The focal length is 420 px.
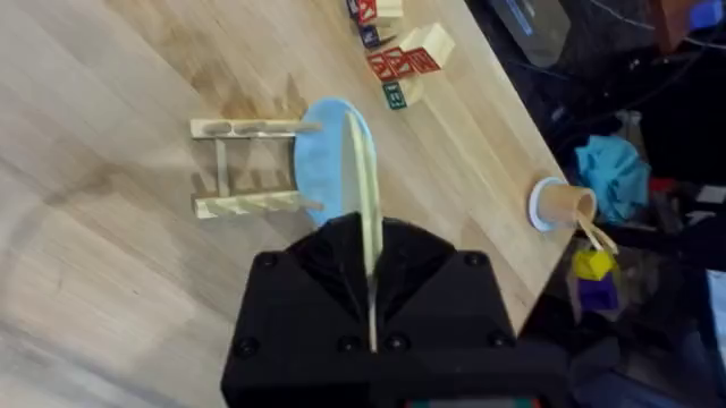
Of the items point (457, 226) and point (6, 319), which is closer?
point (6, 319)

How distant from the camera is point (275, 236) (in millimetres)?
402

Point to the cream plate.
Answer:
(365, 193)

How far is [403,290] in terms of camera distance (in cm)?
13.4

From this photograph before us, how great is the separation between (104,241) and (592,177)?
179.1 centimetres

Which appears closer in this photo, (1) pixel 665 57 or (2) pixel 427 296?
(2) pixel 427 296

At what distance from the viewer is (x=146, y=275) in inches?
13.52

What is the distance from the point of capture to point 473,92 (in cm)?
53.2

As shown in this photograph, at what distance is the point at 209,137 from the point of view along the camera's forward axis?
34.7 cm

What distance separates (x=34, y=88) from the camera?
0.964 ft

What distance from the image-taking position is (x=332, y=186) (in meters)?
0.357

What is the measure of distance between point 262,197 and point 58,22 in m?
0.195

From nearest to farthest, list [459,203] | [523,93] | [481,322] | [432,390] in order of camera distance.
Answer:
1. [432,390]
2. [481,322]
3. [459,203]
4. [523,93]

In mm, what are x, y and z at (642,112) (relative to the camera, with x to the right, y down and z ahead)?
(1221, -380, 1844)

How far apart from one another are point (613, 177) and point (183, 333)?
181.1 cm

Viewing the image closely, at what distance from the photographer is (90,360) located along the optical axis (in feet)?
1.074

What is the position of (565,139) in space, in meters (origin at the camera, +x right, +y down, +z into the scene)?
(0.868, -0.256, 1.826)

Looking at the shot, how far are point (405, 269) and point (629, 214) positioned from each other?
195.7 cm
